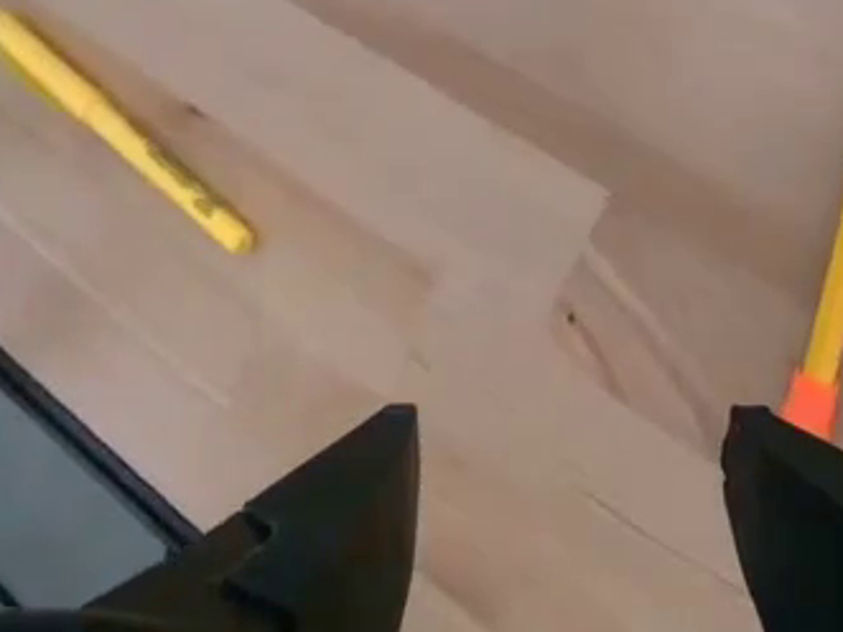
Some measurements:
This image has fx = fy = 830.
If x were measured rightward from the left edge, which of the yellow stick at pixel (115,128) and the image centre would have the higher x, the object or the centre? the centre
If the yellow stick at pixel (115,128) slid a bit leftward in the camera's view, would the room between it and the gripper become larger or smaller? larger
